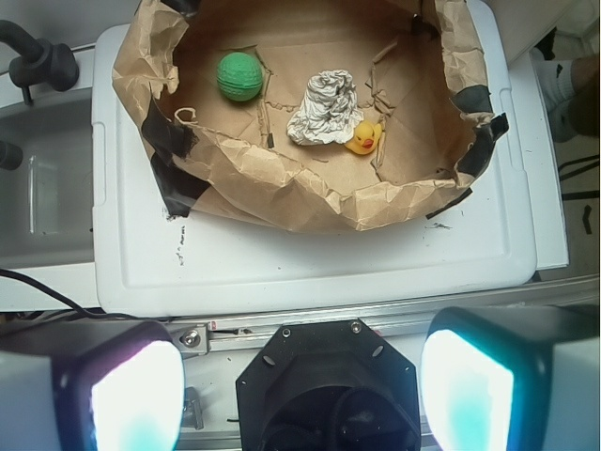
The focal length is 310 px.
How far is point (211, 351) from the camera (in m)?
0.28
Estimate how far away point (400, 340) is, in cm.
27.4
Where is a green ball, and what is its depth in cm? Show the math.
Pixel: (239, 76)
Opposite edges: (239, 52), (239, 101)
Apparent size = 101 - 52 = 49 px
Real size: about 4.2 cm
Depth = focal length * real size / apparent size = 310 * 4.2 / 49 = 26.6 cm
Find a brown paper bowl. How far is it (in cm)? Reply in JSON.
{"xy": [310, 193], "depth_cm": 16.7}
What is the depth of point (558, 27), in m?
0.21
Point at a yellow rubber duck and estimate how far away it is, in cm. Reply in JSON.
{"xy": [365, 138], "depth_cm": 26.9}
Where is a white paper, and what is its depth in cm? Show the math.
Pixel: (324, 107)
Opposite edges: (323, 72), (326, 144)
Apparent size = sqrt((326 - 323)^2 + (144 - 72)^2) = 72 px
Real size: about 6.2 cm
Depth = focal length * real size / apparent size = 310 * 6.2 / 72 = 26.7 cm
